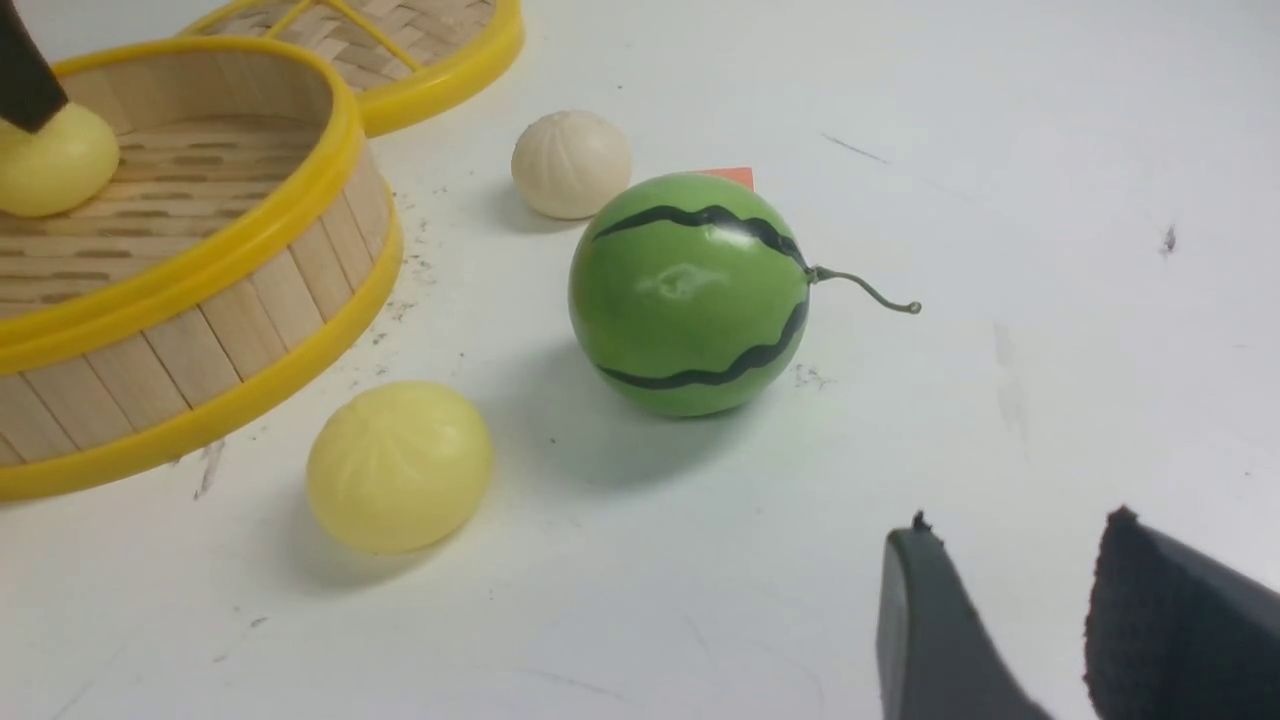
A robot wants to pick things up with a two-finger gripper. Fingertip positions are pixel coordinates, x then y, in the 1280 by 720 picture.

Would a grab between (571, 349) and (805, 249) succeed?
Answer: Yes

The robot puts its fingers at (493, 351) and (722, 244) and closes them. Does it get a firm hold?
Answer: No

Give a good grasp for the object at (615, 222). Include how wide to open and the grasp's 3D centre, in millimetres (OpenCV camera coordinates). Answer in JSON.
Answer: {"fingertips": [[546, 297], [836, 298]], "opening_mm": 90, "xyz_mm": [8, -24, 277]}

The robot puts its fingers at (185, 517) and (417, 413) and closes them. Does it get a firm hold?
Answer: No

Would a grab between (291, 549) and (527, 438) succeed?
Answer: Yes

